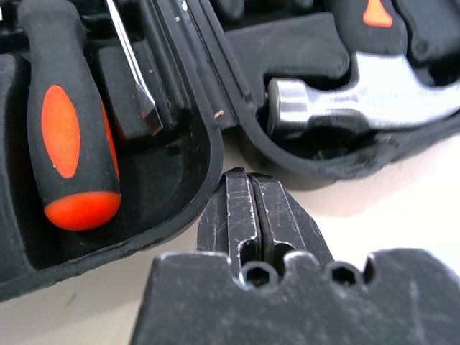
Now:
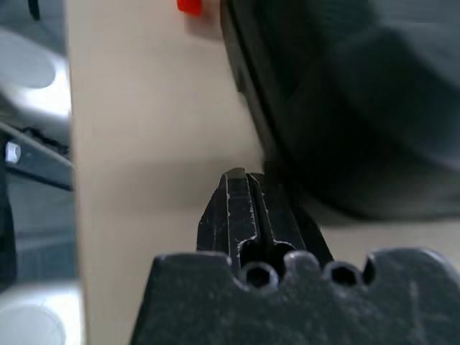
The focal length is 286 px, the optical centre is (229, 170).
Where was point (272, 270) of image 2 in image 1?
on the gripper
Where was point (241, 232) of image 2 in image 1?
on the gripper
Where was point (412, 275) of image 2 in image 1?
on the gripper
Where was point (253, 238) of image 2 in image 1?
on the gripper
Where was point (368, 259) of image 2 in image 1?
on the gripper
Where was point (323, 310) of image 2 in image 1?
on the gripper
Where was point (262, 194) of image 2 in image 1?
on the gripper
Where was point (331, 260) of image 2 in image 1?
on the gripper
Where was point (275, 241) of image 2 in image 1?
on the gripper
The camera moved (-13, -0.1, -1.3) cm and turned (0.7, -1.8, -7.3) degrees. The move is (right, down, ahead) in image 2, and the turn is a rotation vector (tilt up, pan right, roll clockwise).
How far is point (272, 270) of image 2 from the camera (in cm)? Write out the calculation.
Match in image 1: it moves with the camera, so can't triangulate
Depth by eye: about 6.3 cm
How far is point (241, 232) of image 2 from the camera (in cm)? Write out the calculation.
Match in image 1: it moves with the camera, so can't triangulate
Depth by eye: about 6.5 cm
